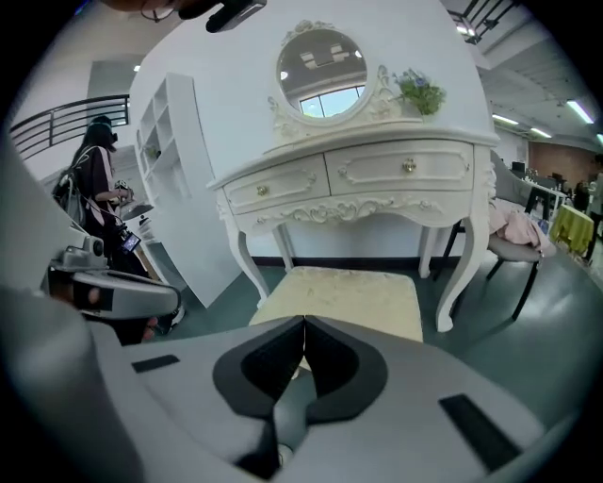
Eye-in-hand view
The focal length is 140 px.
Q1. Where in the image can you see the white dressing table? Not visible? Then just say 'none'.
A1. (376, 175)

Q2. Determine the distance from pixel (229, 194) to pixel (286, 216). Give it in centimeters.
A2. Around 23.6 centimeters.

